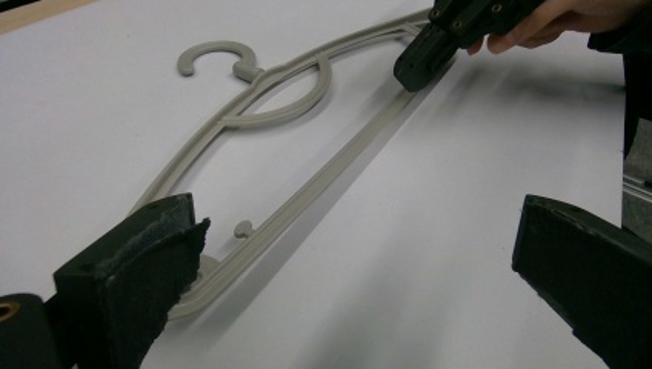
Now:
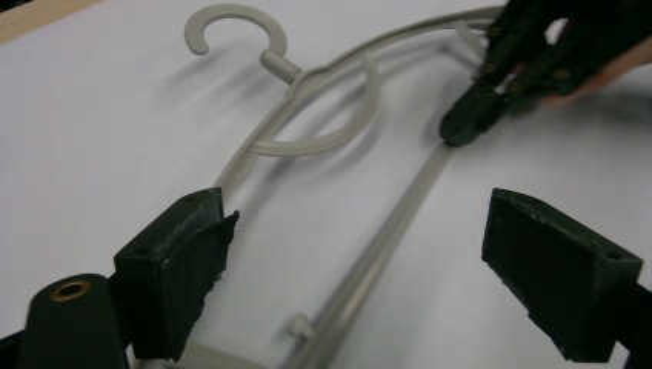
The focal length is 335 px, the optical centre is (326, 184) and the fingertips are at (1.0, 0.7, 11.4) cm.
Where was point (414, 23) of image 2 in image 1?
[363, 29]
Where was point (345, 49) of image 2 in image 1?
[301, 53]
